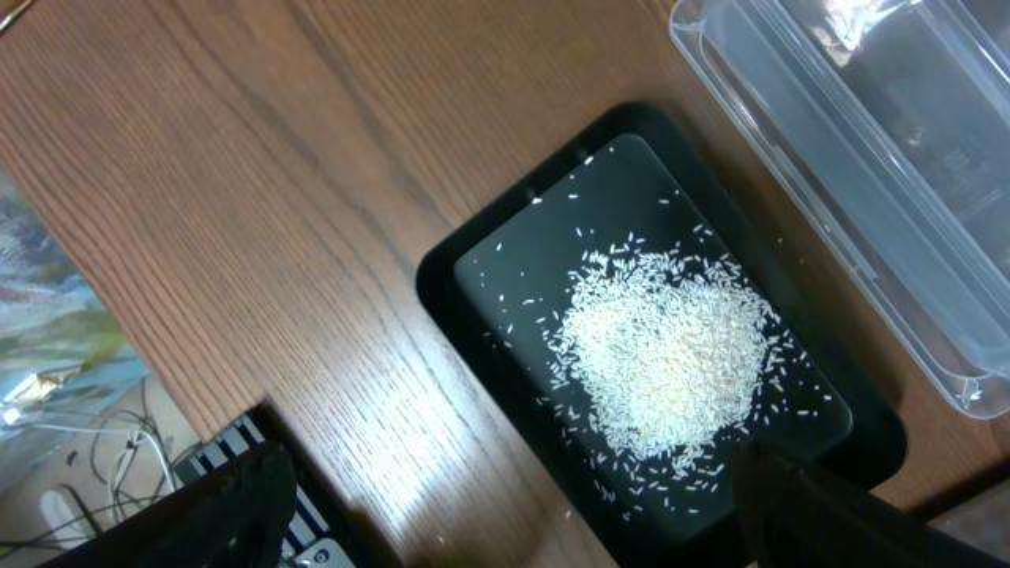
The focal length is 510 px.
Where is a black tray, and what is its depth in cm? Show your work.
Position in the image: (493, 275)
Opposite edges: (537, 453), (781, 269)
Span in pixels = √((781 − 537)² + (453 − 269)²) = 306 px
True span ≈ 20.3 cm
Distance from the camera = focal length × true span ÷ span in pixels = 510 × 20.3 ÷ 306 = 33.8 cm
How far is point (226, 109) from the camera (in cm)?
37.8
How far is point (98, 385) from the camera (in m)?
0.948
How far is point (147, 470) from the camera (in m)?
1.244
